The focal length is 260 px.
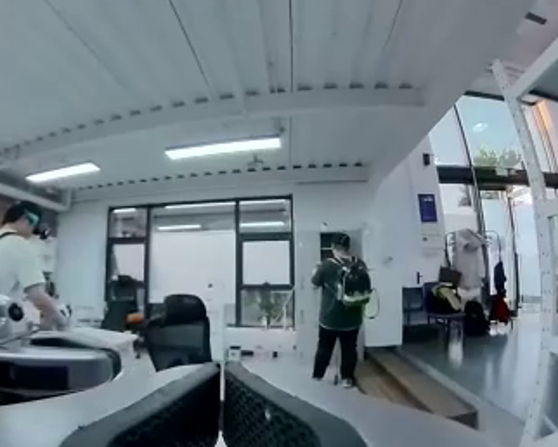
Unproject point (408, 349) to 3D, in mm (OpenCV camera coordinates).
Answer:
(1779, 1625, 3245)

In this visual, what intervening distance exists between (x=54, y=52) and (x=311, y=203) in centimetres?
382.9

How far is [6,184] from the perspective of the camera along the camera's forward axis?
2.855 metres

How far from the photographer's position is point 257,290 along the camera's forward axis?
14.093 feet

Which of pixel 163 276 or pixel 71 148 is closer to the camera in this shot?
pixel 71 148

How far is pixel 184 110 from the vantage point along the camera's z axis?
241.6 cm

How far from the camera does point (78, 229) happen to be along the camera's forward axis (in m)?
4.206

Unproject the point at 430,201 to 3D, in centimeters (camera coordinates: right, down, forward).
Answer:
(249.7, -36.8, 420.2)

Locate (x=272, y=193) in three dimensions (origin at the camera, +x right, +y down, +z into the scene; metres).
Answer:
(-0.093, -0.510, 4.439)

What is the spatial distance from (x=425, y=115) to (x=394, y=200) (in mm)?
1896

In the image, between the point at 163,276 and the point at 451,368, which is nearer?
the point at 451,368

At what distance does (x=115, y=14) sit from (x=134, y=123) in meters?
1.263

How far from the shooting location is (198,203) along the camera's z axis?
443.6cm

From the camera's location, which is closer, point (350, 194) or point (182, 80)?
point (182, 80)

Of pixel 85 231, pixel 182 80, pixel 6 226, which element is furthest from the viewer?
pixel 85 231

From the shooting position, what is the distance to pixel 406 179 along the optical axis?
4289 mm

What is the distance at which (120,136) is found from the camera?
95.95 inches

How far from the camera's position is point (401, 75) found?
2.221 m

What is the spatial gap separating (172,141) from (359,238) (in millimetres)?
2851

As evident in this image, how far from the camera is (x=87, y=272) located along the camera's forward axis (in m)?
4.058

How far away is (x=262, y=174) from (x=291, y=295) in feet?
6.742

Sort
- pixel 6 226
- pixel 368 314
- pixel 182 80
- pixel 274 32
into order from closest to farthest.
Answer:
pixel 6 226, pixel 274 32, pixel 182 80, pixel 368 314

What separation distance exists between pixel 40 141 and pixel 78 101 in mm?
1115
